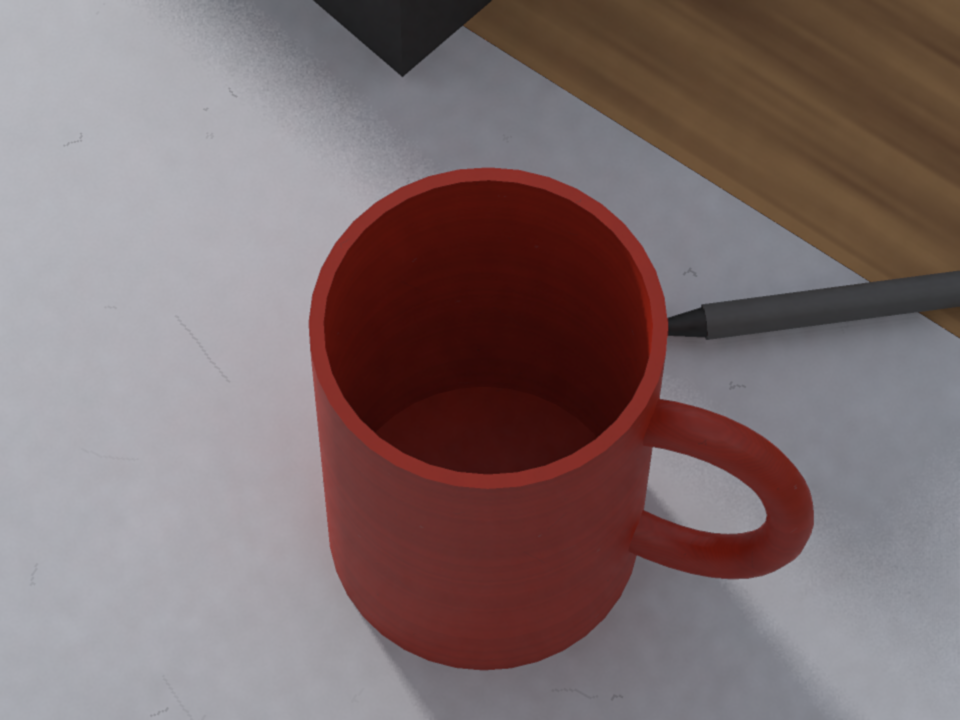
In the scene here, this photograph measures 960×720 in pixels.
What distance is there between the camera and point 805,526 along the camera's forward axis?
62.0 cm

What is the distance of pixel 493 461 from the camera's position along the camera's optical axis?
69.0 cm

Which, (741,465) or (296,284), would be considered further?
(296,284)

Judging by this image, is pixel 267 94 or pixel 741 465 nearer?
pixel 741 465

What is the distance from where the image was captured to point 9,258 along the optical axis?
71.7 centimetres

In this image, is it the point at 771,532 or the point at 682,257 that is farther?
the point at 682,257

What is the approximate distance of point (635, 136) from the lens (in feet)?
2.403

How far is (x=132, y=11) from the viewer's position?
0.747 m

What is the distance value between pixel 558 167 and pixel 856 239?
0.242ft

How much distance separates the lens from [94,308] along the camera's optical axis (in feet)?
2.332

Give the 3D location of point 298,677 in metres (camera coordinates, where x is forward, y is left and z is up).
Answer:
(0.671, 0.040, -0.071)

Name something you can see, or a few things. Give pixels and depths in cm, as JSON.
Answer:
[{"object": "mug", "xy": [511, 380], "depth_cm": 69.4}]

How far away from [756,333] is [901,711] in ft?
0.317

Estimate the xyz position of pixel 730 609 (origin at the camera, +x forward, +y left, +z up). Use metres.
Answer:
(0.679, -0.056, -0.056)

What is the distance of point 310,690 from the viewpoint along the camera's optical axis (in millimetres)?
669

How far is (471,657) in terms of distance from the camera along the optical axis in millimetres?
665

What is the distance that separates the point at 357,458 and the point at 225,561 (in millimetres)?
97

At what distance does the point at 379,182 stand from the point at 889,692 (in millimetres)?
174
